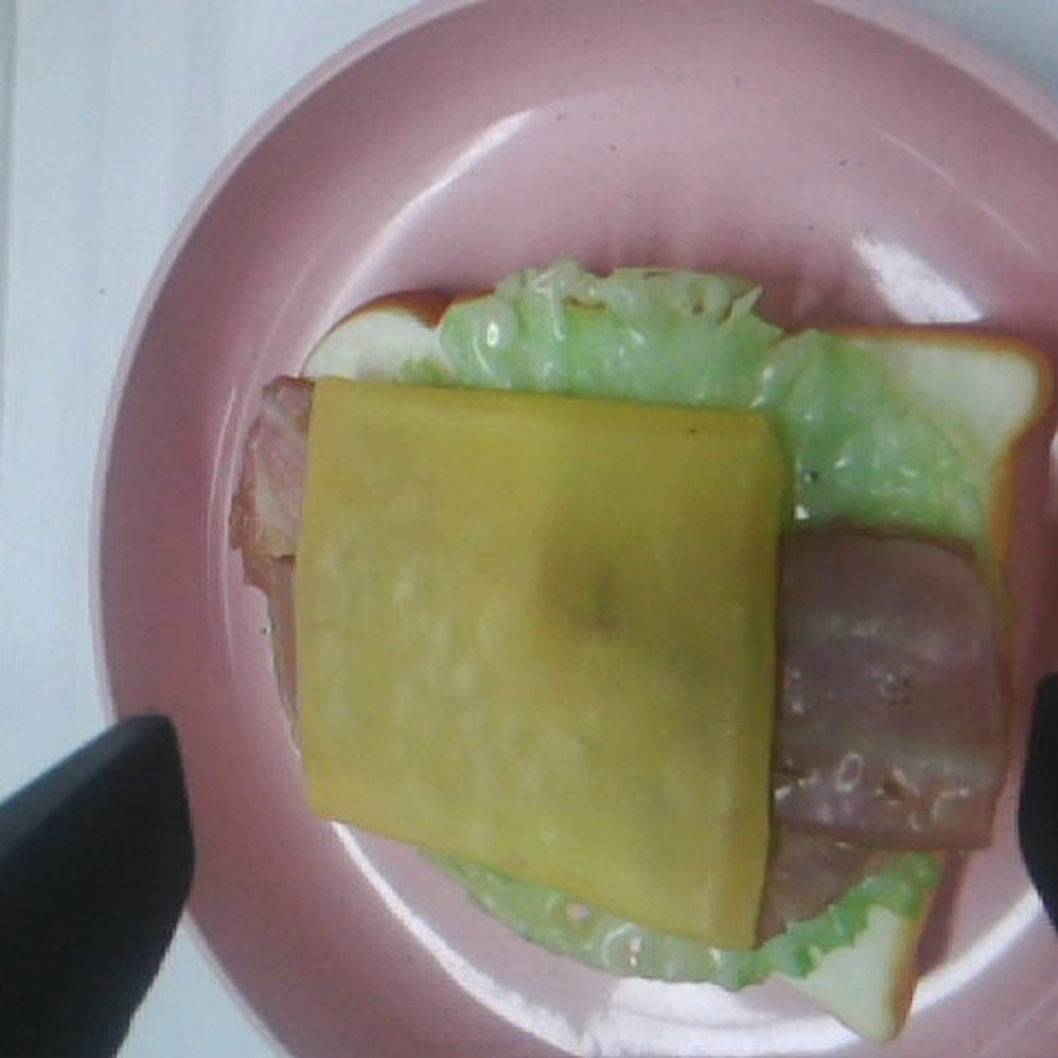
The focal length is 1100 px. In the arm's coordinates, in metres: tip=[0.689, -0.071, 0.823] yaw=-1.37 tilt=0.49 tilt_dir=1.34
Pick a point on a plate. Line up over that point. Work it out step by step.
Plate: at (832, 153)
Where the gripper would land: (706, 664)
Error right in the image ≈ 0.007 m
Error up in the image ≈ 0.074 m
Image right, in the arm's axes = (cos(yaw), sin(yaw)) = (cos(-1.37), sin(-1.37)) = (0.199, -0.980)
Image up, in the arm's axes = (-sin(yaw), cos(yaw)) = (0.980, 0.199)
Move = error right · image right + error up · image up = 0.007 · (0.199, -0.980) + 0.074 · (0.980, 0.199) = (0.074, 0.008) m
New position = tip + move = (0.689, -0.071) + (0.074, 0.008) = (0.763, -0.063) m
Length of the move = √(0.074² + 0.008²) = 0.074 m
Already lined up (within 0.02 m)? 0.074 ≥ 0.02, so no
